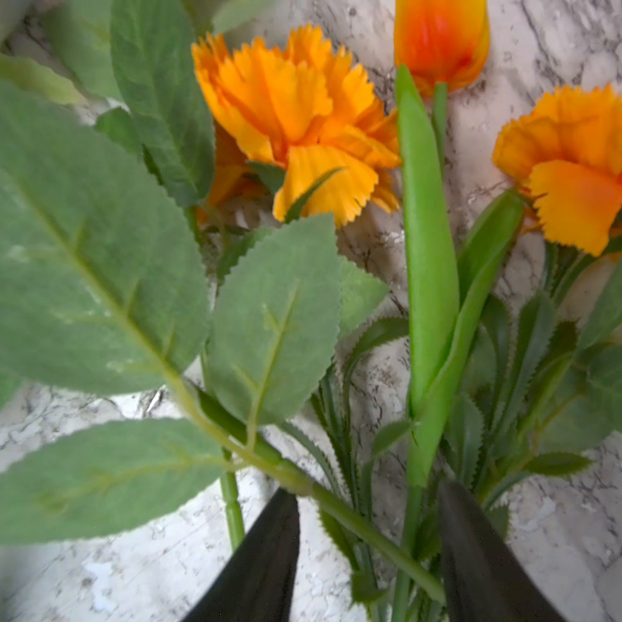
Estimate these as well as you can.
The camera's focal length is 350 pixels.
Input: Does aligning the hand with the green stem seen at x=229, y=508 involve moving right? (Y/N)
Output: N
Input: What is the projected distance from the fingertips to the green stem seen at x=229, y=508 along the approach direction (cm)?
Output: 1.5
